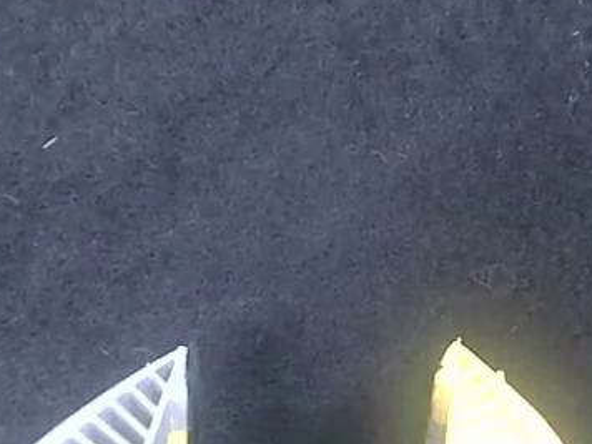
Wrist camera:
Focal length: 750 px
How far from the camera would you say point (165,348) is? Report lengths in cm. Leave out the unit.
14.9
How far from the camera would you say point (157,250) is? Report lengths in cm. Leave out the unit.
14.7
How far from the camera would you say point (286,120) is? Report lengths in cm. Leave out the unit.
14.9
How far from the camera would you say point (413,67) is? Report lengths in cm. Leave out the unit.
15.2
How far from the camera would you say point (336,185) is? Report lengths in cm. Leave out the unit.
15.1
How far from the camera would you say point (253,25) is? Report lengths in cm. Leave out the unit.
14.6
